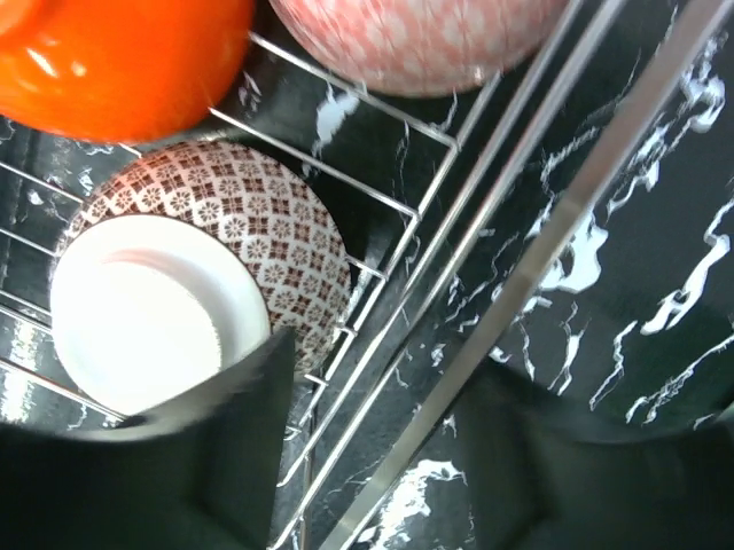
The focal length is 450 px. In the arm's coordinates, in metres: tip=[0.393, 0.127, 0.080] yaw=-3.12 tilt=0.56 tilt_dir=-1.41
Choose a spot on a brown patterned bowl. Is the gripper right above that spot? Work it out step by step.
Brown patterned bowl: at (223, 188)
Spot straight below the gripper: (381, 275)
Gap right in the image ≈ -0.046 m
Gap up in the image ≈ 0.048 m
Image right, in the arm's axes = (cos(yaw), sin(yaw)) = (cos(-3.12), sin(-3.12)) = (-1.000, -0.022)
Image up, in the arm's axes = (-sin(yaw), cos(yaw)) = (0.022, -1.000)
Move = gap right × image right + gap up × image up = -0.046 × (-1.000, -0.022) + 0.048 × (0.022, -1.000) = (0.047, -0.047) m
Target = tip + move = (0.393, 0.127) + (0.047, -0.047) = (0.440, 0.080) m
Length of the move = √(0.047² + (-0.047)²) = 0.066 m
Lined up (within 0.02 m)? 0.066 ≥ 0.02, so no
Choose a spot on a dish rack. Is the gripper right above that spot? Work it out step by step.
Dish rack: at (516, 163)
Spot straight below the gripper: (381, 275)
Gap right in the image ≈ 0.059 m
Gap up in the image ≈ 0.052 m
Image right, in the arm's axes = (cos(yaw), sin(yaw)) = (cos(-3.12), sin(-3.12)) = (-1.000, -0.022)
Image up, in the arm's axes = (-sin(yaw), cos(yaw)) = (0.022, -1.000)
Move = gap right × image right + gap up × image up = 0.059 × (-1.000, -0.022) + 0.052 × (0.022, -1.000) = (-0.058, -0.053) m
Target = tip + move = (0.393, 0.127) + (-0.058, -0.053) = (0.335, 0.074) m
Length of the move = √((-0.058)² + (-0.053)²) = 0.079 m
Lined up (within 0.02 m)? 0.079 ≥ 0.02, so no
